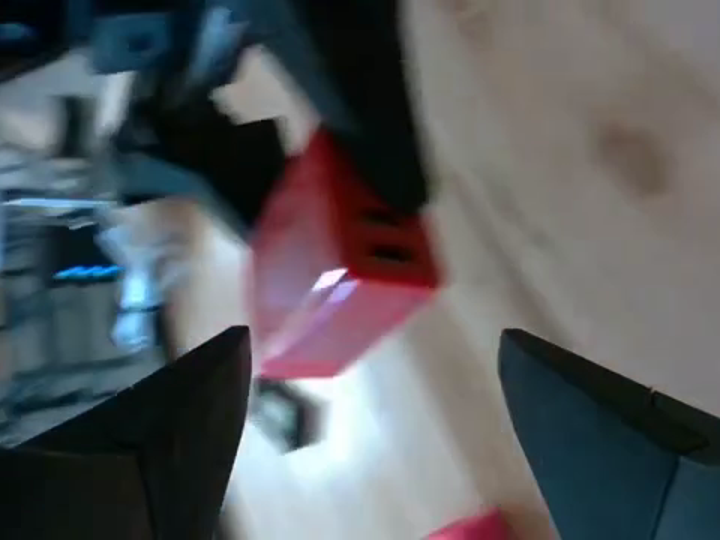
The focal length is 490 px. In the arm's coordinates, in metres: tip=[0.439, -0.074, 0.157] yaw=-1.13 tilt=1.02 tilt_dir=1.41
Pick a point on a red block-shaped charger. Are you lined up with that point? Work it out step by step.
Red block-shaped charger: at (344, 275)
Going straight down, the gripper lands at: (641, 353)
Offset right in the picture ≈ 0.007 m, ignoring height (the point only appears left of the landing spot because of the viewpoint)
Offset up in the picture ≈ 0.017 m
Picture right, in the arm's axes = (cos(yaw), sin(yaw)) = (cos(-1.13), sin(-1.13)) = (0.427, -0.904)
Picture up, in the arm's axes = (-sin(yaw), cos(yaw)) = (0.904, 0.427)
Move = offset right × picture right + offset up × picture up = 0.007 × (0.427, -0.904) + 0.017 × (0.904, 0.427) = (0.018, 0.001) m
New position = tip + move = (0.439, -0.074) + (0.018, 0.001) = (0.457, -0.073) m
Length of the move = √(0.018² + 0.001²) = 0.018 m
Lined up (within 0.02 m)? 0.018 < 0.02, so yes
